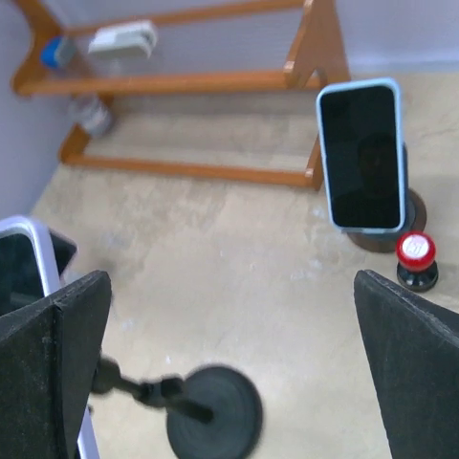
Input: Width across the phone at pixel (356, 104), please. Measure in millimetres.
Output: Best guess: 76 mm.
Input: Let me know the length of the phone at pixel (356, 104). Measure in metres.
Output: I'd guess 0.152 m.
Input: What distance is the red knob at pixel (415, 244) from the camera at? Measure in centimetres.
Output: Around 38.6 cm.
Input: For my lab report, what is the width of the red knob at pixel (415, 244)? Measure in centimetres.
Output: Around 3.3 cm, I'd say.
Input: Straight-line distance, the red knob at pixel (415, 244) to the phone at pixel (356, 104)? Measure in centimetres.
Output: Approximately 14.1 cm.
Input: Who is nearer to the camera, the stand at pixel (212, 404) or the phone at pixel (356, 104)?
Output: The phone is closer to the camera.
